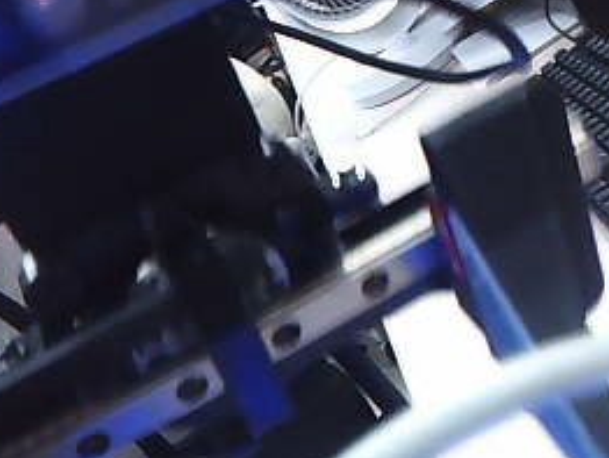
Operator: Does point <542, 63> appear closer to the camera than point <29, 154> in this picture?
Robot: nope
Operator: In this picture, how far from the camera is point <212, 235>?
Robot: 0.204 meters
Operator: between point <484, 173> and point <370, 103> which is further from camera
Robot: point <370, 103>
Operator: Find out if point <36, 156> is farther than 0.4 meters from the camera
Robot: nope
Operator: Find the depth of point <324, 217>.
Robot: 0.216 meters
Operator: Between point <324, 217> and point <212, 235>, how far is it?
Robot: 0.025 meters
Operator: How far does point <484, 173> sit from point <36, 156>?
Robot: 0.082 meters
